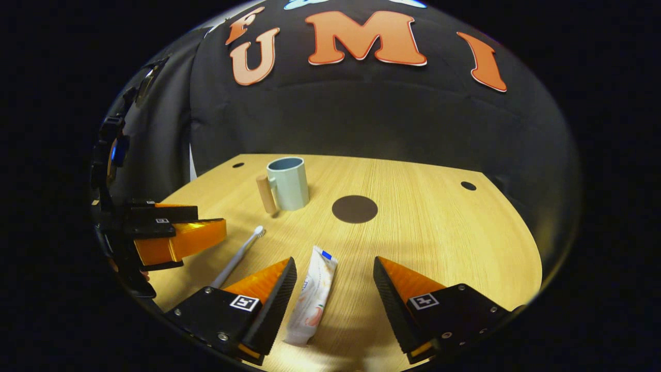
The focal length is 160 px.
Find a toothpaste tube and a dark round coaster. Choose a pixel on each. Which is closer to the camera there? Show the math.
Toothpaste tube: pixel (312, 294), depth ≈ 15.8 cm
Dark round coaster: pixel (354, 208), depth ≈ 32.6 cm
Compare the depths: 15.8 < 32.6
Closer to the camera: toothpaste tube
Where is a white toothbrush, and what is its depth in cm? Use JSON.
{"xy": [237, 256], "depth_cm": 21.9}
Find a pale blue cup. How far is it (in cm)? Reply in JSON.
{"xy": [288, 183], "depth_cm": 30.2}
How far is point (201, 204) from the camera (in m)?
0.367
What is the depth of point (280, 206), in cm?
33.7
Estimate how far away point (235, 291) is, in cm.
7.5
